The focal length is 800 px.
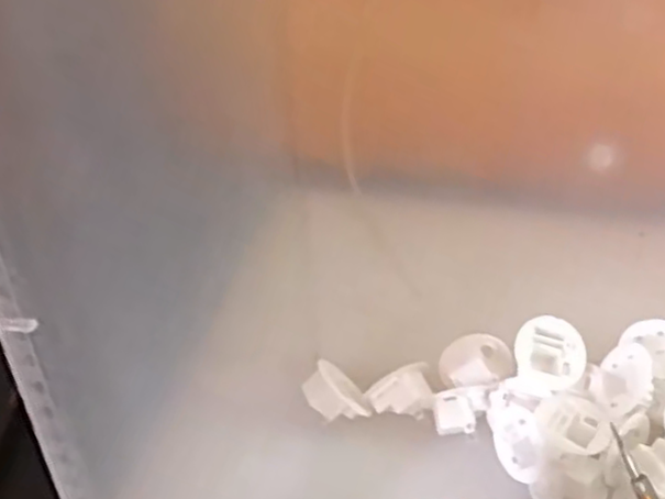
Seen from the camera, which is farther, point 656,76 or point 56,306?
point 656,76

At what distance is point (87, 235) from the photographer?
23.2 cm

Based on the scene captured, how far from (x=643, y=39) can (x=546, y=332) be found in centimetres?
12.8

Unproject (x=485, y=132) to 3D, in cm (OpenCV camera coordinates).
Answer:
(6.0, -4.6, 31.6)

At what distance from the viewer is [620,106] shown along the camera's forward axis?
0.294m

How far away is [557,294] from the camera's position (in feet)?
1.120

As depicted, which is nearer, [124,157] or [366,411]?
[124,157]

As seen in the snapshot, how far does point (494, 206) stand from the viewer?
0.331 metres

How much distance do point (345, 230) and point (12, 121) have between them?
0.154 m

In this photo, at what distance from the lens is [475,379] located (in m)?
0.342

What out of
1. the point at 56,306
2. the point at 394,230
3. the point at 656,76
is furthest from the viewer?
the point at 394,230

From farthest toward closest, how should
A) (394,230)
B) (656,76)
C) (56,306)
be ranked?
(394,230)
(656,76)
(56,306)

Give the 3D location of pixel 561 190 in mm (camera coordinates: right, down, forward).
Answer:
(92, -25, 319)

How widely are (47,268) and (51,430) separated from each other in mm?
44

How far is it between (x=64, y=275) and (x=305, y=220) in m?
0.130

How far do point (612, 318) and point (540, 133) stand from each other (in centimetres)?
8.9

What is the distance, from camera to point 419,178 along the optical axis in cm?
33.0

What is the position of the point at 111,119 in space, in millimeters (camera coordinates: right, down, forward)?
(-54, -33, 242)

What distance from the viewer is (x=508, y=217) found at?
332 mm

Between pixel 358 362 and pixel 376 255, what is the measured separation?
0.055 meters

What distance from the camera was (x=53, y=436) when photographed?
23.4 cm

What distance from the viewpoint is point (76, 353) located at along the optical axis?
0.773ft
